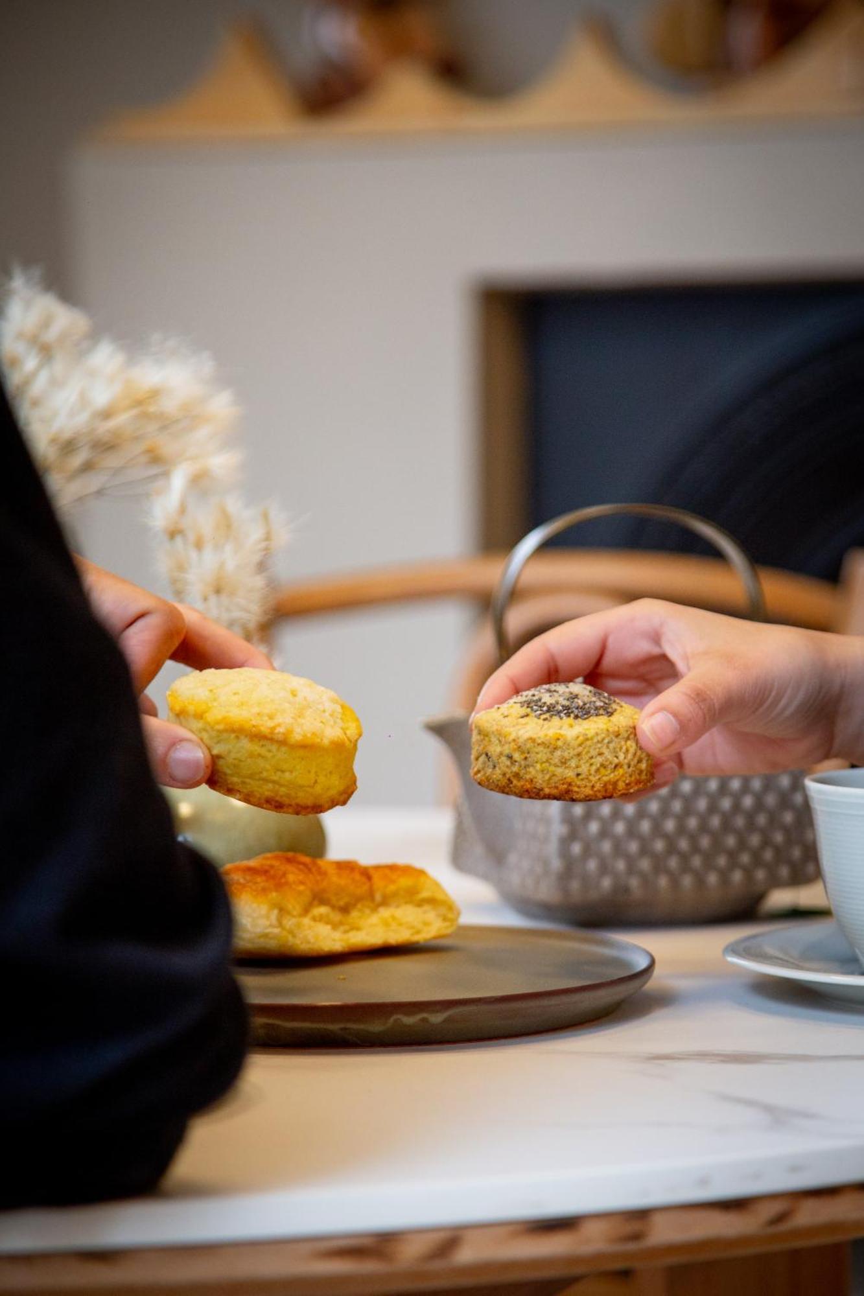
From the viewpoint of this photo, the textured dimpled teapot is 109.3cm away.
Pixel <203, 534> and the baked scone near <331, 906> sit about 20.8cm from each other.
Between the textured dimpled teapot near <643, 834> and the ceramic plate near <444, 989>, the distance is 21.0cm.
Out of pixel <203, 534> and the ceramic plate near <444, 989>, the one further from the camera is pixel <203, 534>.
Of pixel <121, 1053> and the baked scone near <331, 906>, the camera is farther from the baked scone near <331, 906>.
